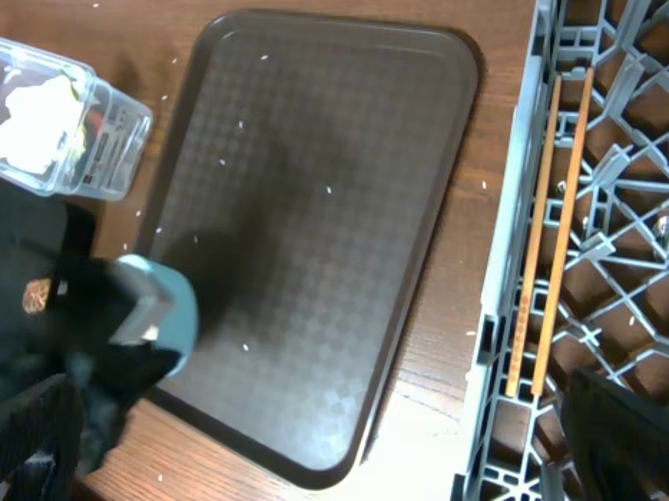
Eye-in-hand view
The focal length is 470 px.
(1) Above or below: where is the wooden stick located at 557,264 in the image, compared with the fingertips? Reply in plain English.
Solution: The wooden stick located at 557,264 appears above the fingertips in the image.
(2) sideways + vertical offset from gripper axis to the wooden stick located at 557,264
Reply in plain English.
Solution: Go 16.3 centimetres right and 8.0 centimetres down.
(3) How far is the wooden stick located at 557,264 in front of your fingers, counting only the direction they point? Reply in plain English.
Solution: It's 22.2 centimetres.
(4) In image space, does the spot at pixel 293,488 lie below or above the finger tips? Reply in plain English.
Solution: The spot at pixel 293,488 appears below the finger tips in the image.
